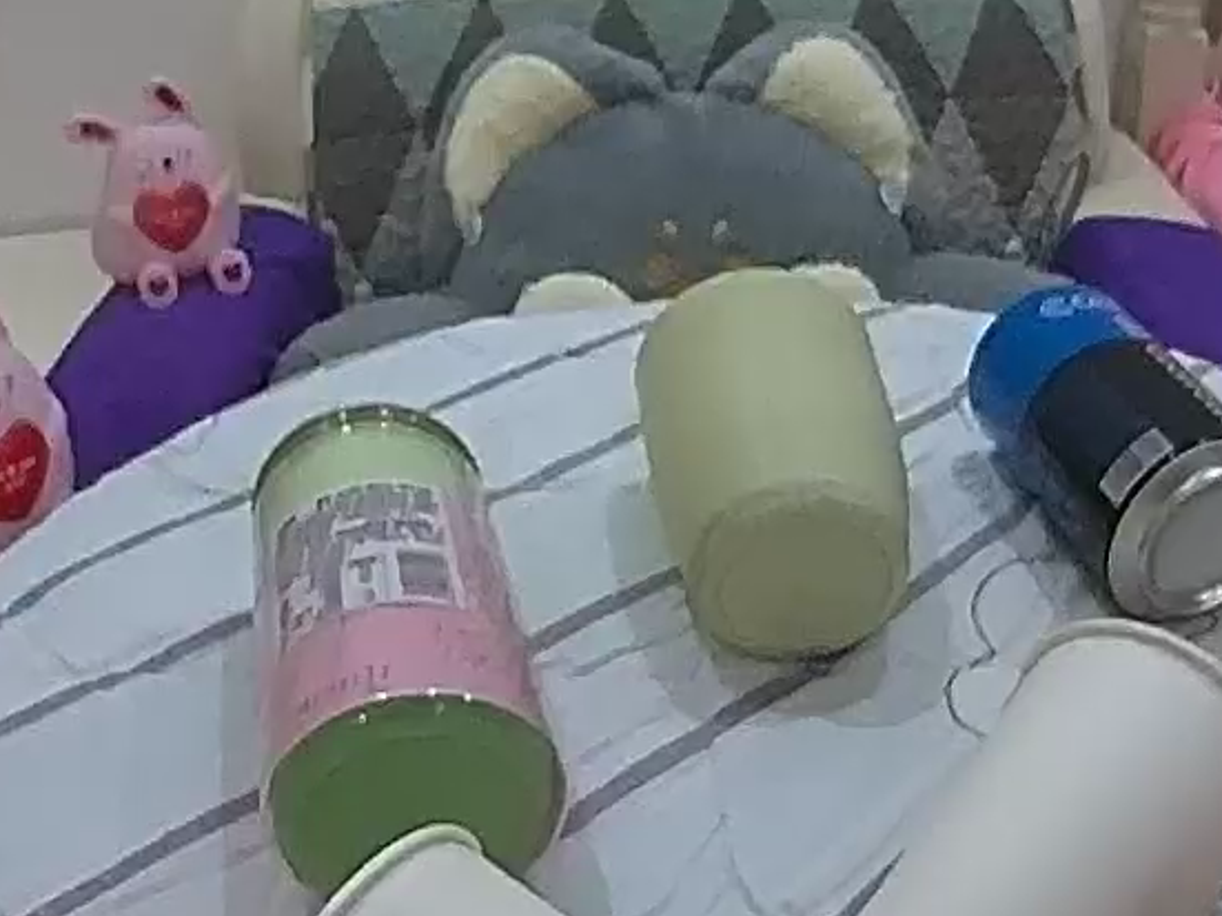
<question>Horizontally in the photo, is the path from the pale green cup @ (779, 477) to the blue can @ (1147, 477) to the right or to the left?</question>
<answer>right</answer>
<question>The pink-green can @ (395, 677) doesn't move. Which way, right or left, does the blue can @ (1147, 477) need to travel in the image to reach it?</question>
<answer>left</answer>
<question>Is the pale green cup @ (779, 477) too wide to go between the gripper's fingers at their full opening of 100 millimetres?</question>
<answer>no</answer>
